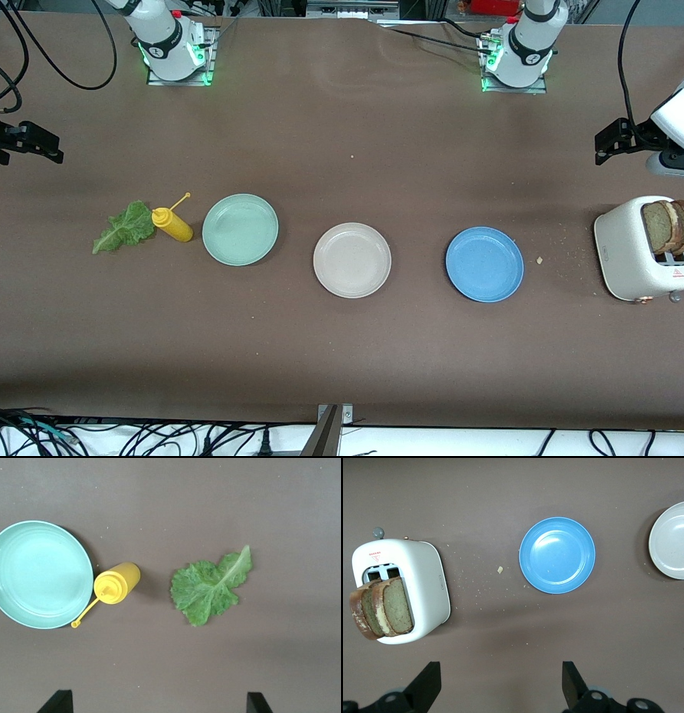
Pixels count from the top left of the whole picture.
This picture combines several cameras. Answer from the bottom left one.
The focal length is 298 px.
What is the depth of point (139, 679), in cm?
59.7
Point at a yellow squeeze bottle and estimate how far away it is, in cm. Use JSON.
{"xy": [116, 582], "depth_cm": 40.4}
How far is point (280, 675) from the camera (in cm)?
58.9
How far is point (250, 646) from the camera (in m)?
0.578
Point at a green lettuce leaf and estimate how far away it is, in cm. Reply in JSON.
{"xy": [210, 585], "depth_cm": 53.4}
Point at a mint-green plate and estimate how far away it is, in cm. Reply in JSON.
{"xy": [38, 576], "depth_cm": 55.1}
